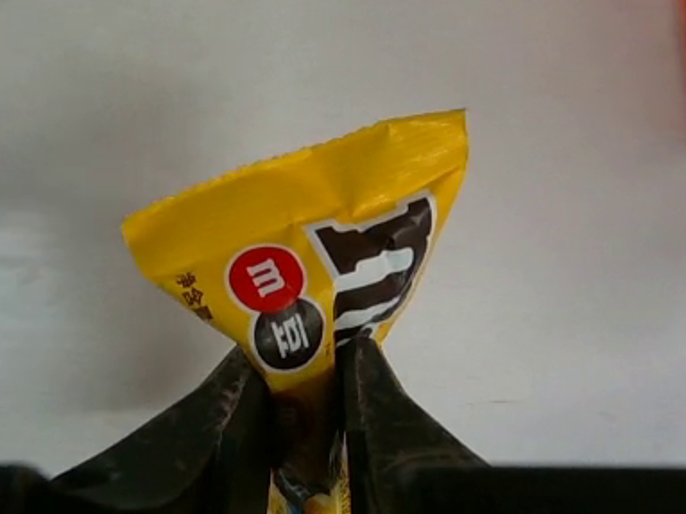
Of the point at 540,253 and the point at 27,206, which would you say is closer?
the point at 27,206

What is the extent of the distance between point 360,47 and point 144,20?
0.223 ft

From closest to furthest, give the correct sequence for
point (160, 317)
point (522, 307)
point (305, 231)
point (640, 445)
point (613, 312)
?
point (305, 231) < point (160, 317) < point (522, 307) < point (613, 312) < point (640, 445)

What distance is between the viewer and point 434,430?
0.092m

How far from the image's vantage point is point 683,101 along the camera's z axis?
33.1 centimetres

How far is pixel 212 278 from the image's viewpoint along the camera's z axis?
0.115 m

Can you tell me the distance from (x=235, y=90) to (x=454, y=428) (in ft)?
0.629

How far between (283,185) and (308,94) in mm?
95

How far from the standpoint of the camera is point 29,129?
0.545 ft

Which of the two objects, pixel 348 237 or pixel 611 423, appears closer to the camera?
pixel 348 237

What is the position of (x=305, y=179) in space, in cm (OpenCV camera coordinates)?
(-0.6, -1.3, 12.2)

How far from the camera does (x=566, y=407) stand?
37.2 cm

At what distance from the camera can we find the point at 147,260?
0.113m

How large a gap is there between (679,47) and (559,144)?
0.082 m

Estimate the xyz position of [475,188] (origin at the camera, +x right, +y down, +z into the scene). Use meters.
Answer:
(0.050, -0.026, 0.267)

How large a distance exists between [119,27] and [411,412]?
12.3 cm

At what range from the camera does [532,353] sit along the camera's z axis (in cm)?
33.3

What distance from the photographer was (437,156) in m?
0.128

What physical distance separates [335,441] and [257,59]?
0.111 metres

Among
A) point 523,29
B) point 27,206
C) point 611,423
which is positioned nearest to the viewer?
point 27,206

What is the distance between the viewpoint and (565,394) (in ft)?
1.199

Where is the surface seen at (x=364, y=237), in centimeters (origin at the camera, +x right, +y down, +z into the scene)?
(0.4, -0.3, 12.5)

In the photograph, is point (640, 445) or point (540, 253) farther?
point (640, 445)
